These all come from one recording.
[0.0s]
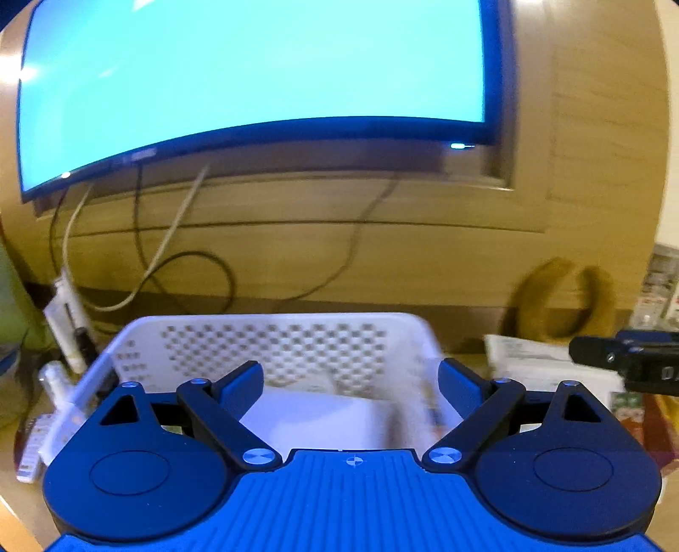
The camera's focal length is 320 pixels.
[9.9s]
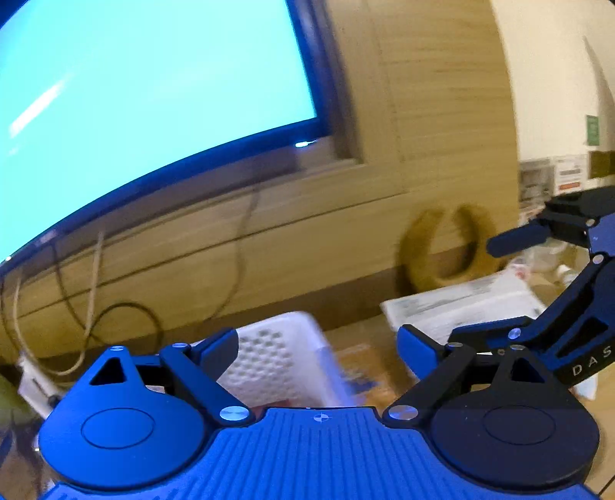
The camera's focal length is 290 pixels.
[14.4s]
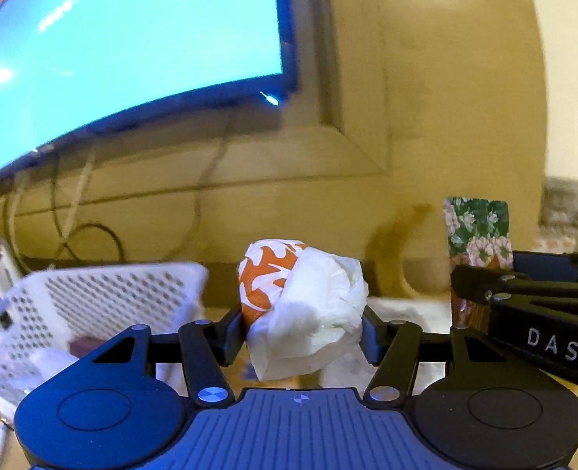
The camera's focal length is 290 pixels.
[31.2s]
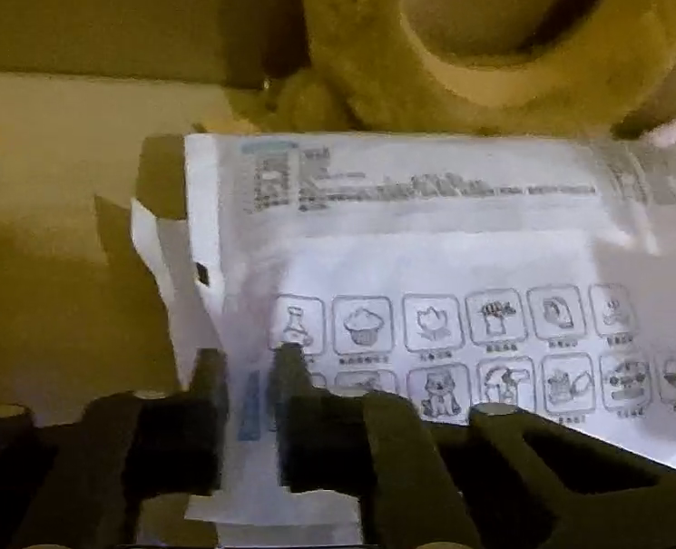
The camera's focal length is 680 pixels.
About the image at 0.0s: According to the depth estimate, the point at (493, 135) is 299 mm from the camera.
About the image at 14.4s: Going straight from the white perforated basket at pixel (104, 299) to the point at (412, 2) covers 549 mm.
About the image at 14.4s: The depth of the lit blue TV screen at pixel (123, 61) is 303 mm.
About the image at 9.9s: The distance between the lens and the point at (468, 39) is 314 mm.
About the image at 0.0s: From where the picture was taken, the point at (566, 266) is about 374 mm away.
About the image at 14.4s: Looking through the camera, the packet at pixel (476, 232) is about 151 mm away.
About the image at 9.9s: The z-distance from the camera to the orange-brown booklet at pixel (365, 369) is 360 mm.
